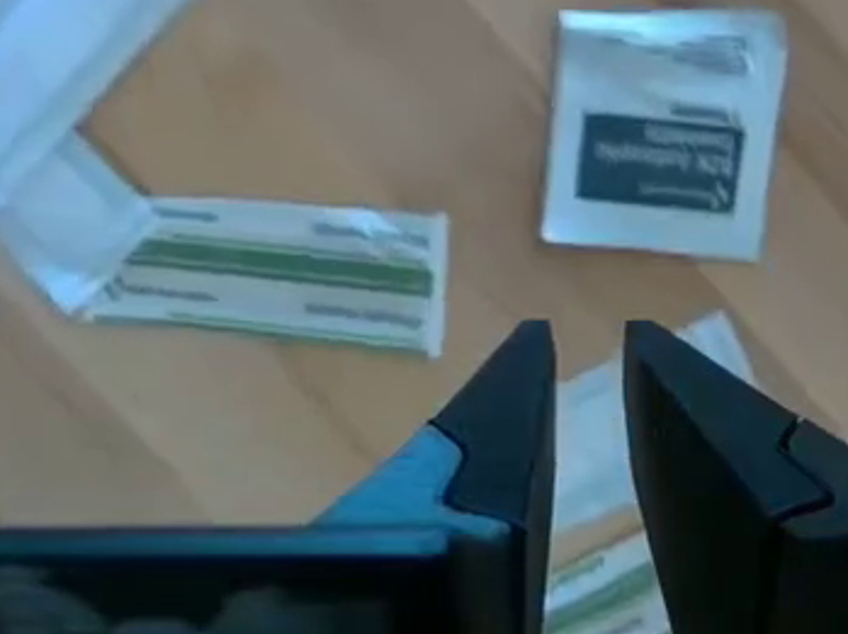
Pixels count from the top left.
### Move the end effector until it points at the white packet seen at [666, 74] — how far in each direction, sideways and vertical (cm)? Leave out the unit. Positive means left and up.
[-2.1, +2.5]

### Compute the distance from the fingertips to the green-striped packet seen at [326, 273]. Measure in cm. Leave out the unit.
10.1

### Forward distance along the gripper's axis, fingertips to the white packet seen at [666, 74] (cm)? Leave out the unit.
8.6

